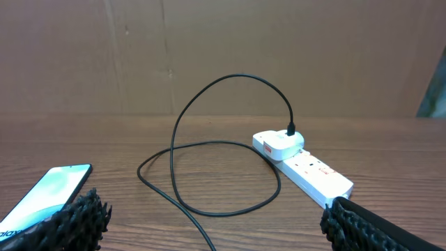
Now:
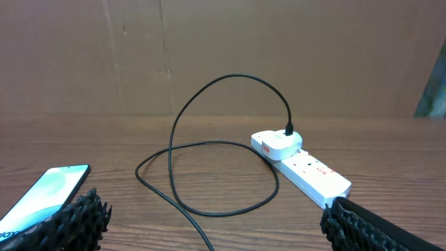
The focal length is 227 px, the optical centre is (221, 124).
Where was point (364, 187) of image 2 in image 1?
[366, 188]
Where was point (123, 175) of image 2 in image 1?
[125, 174]
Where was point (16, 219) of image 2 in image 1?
[18, 219]
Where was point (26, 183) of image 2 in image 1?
[29, 182]
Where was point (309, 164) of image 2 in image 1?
[311, 164]
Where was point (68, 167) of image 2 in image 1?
[70, 167]
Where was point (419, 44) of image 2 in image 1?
[421, 44]
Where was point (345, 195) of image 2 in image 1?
[347, 196]
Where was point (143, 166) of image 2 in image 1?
[144, 165]
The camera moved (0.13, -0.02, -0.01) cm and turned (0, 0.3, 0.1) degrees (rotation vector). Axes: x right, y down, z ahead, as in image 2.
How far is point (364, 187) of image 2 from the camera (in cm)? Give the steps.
Match in image 1: (366, 188)
Lens distortion: small
With the camera's turn undone = (366, 188) rotated by (0, -0.3, -0.1) degrees = (364, 188)
Disparity in y = 188 - 187 = 1 px, too small to triangulate
Estimated depth ≈ 35.8 cm
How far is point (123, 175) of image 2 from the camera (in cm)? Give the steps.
Match in image 1: (125, 174)
Lens distortion: small
With the camera's turn undone = (125, 174) rotated by (0, -0.3, -0.1) degrees = (124, 174)
Disparity in x = 124 - 123 = 1 px, too small to triangulate
Estimated depth ≈ 40.4 cm
